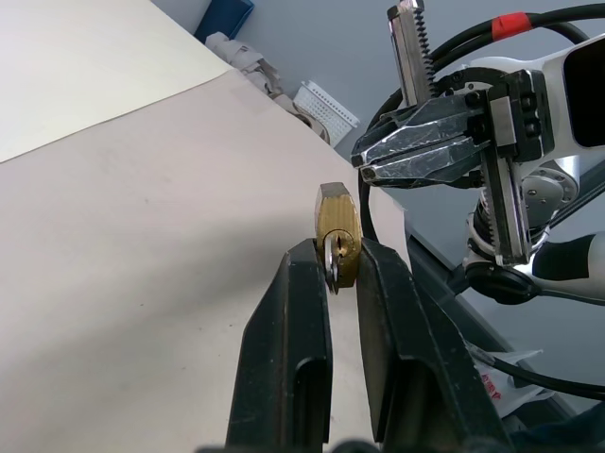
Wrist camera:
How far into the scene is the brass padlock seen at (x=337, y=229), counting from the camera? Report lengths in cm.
About 9.5 centimeters.
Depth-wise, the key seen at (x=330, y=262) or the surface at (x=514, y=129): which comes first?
The key seen at (x=330, y=262).
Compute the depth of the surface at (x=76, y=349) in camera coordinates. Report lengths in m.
About 0.186 meters.
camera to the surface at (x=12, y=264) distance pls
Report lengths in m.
About 0.194 meters.
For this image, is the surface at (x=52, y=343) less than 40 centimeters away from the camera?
Yes.
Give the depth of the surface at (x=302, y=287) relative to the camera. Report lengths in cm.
About 7.3 centimeters.
